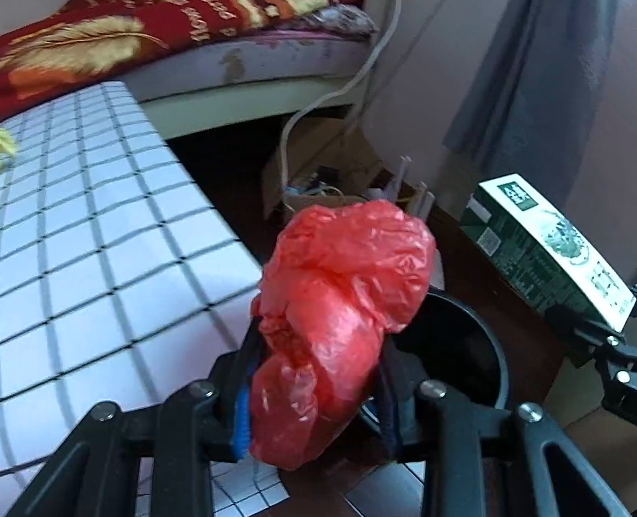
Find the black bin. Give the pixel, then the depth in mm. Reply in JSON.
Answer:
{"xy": [467, 350], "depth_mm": 467}

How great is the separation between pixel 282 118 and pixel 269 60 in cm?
30.2

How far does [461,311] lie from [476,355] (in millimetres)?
74

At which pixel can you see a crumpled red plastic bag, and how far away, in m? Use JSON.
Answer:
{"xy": [342, 307], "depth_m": 0.095}

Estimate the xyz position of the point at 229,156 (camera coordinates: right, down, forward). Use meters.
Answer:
(-0.309, -0.354, 1.087)

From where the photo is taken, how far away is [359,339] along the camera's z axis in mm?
94

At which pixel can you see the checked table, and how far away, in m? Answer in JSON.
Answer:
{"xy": [52, 262], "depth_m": 0.168}

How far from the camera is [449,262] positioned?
0.883m

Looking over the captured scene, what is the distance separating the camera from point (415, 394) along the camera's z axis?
7.8 cm

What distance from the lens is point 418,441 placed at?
2.58 inches

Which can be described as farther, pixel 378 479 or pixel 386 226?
pixel 378 479

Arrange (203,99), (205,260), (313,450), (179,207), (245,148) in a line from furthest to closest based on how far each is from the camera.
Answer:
(245,148)
(203,99)
(179,207)
(205,260)
(313,450)

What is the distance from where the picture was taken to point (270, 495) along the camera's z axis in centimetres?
43.0

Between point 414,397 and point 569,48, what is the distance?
2.057ft

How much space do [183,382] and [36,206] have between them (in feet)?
0.683

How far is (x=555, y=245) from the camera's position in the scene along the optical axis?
0.520ft

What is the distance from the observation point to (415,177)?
95.2cm

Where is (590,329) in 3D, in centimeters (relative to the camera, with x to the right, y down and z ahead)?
(14.2, 3.9, 12.7)

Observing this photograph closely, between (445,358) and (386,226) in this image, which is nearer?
(386,226)

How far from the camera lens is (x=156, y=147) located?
27.4cm
